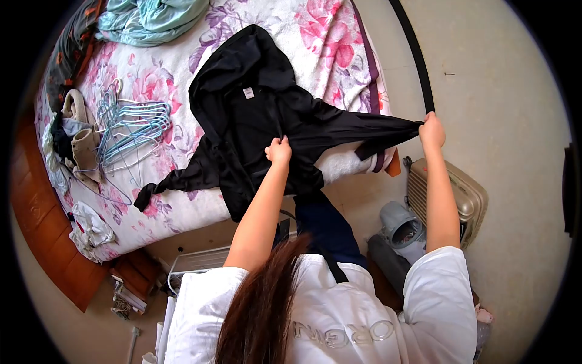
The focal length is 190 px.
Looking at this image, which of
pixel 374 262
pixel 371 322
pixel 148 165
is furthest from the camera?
pixel 374 262

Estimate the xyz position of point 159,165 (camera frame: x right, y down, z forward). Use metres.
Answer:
(-0.444, -0.081, 0.503)

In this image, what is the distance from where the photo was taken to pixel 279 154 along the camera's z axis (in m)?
0.430

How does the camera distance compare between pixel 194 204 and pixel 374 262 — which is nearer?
pixel 194 204

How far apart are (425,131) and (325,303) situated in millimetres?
426

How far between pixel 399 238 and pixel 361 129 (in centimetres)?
111.8

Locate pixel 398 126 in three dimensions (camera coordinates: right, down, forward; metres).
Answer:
(0.276, -0.165, 0.410)

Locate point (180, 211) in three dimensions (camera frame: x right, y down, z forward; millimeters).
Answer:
(-417, 80, 596)

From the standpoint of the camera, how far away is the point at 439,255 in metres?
0.220

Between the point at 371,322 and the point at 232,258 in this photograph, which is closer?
the point at 371,322

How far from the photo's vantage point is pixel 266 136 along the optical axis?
489 millimetres

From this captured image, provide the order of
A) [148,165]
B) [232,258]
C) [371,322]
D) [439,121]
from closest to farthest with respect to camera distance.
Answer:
[371,322]
[232,258]
[439,121]
[148,165]

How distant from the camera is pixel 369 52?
0.379 m

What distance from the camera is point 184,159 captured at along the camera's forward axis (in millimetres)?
502

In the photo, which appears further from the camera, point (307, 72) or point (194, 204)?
point (194, 204)

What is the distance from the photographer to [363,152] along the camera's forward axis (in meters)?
0.516

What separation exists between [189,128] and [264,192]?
0.314 m

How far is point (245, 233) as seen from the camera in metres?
0.317

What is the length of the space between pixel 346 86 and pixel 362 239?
1313 mm

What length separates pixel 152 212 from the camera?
0.604 metres

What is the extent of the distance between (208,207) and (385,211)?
1.238 m

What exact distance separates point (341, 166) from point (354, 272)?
305 millimetres

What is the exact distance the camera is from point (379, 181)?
1.311 m
